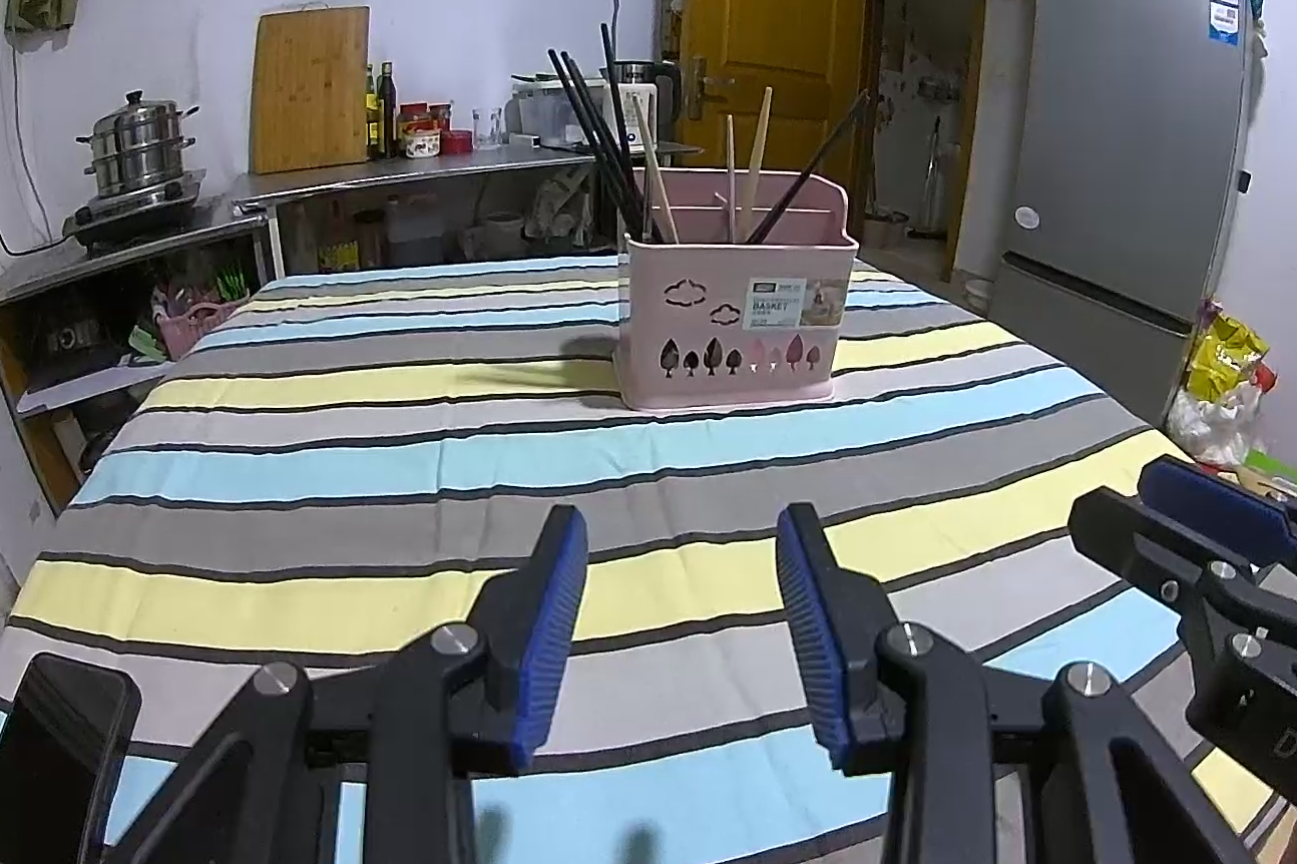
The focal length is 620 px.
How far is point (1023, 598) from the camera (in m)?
0.24
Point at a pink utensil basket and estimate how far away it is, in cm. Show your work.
Position in the image: (723, 322)
Edges: (620, 286), (845, 299)
Apparent size = √((845 - 620)² + (299 - 286)²) = 225 px
Actual size ≈ 14.3 cm
Depth = focal length · actual size / apparent size = 620 · 14.3 / 225 = 39.4 cm
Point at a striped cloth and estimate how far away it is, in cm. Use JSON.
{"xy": [316, 494], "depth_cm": 28.2}
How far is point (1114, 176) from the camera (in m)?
0.98
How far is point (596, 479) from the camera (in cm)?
31.9
